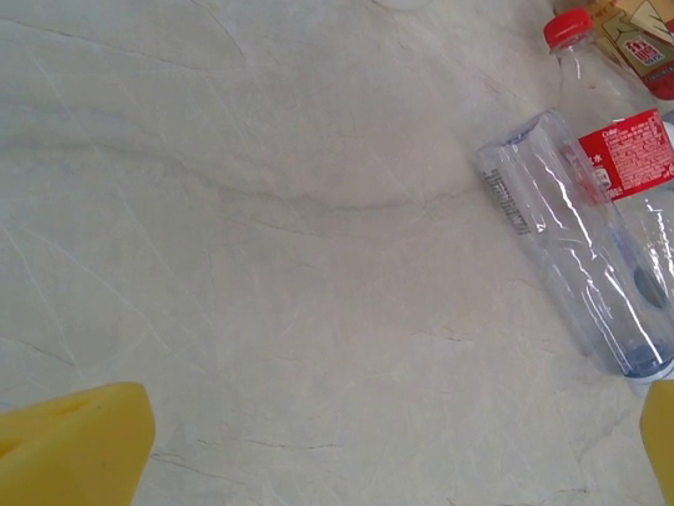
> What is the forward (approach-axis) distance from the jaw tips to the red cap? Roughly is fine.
274mm
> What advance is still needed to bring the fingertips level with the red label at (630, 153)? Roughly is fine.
219mm
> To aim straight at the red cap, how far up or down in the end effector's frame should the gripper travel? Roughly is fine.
up: 49mm
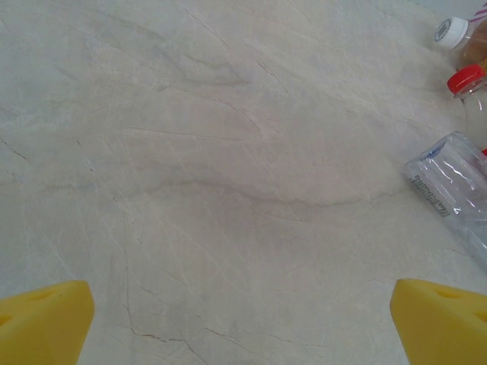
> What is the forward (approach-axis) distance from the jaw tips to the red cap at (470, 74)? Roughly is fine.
239mm
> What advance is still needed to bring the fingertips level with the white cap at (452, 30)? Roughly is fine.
283mm
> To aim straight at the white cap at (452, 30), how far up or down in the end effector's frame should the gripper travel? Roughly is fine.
up: 80mm
